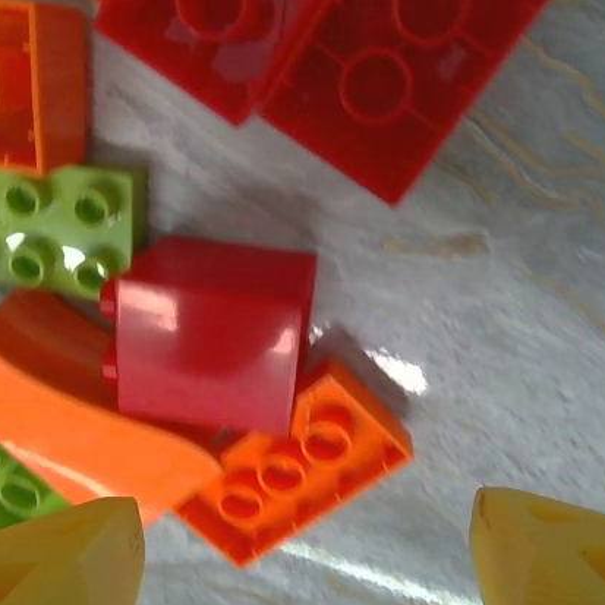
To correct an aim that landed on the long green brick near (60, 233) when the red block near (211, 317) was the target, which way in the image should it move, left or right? Right
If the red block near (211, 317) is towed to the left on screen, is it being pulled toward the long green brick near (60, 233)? Yes
